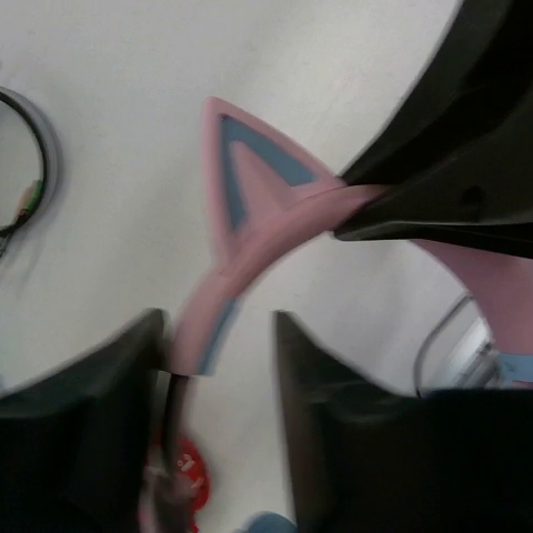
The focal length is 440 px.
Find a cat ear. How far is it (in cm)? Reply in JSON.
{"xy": [260, 172], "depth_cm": 13.4}
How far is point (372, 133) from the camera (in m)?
0.36
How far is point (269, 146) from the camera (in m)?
0.14
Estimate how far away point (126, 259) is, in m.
0.42
